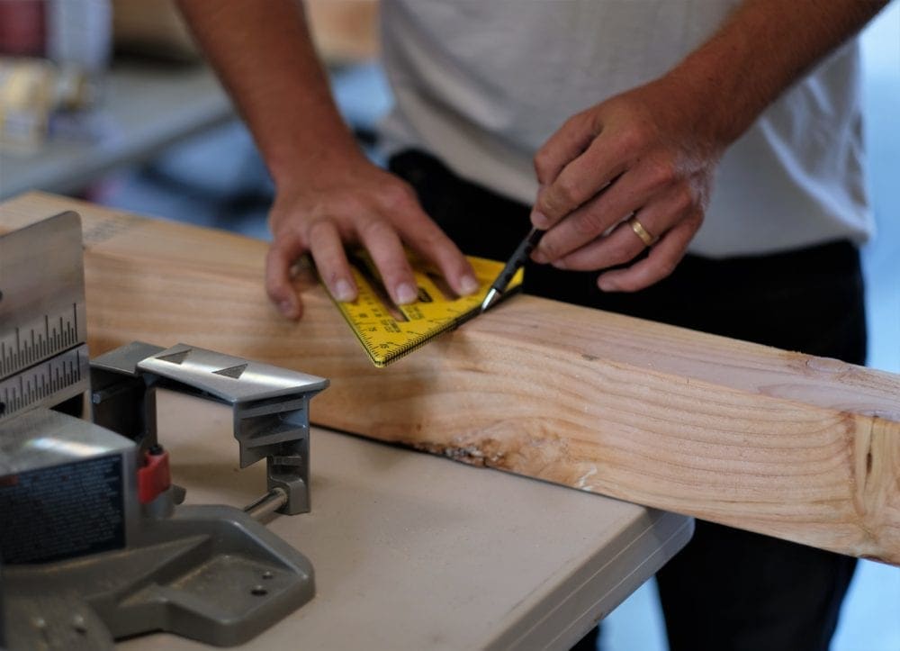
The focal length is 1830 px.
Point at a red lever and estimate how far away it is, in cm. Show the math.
Location: (153, 474)
Opposite edges: (147, 503), (160, 447)
Size in pixels = √((160 - 147)² + (503 - 447)²) = 57 px
Real size ≈ 3.7 cm
Distance from the camera = focal length × real size / size in pixels = 1830 × 3.7 / 57 = 118.8 cm
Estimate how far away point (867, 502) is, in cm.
123.8
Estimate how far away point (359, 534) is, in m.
1.239
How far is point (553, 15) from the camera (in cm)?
152.1
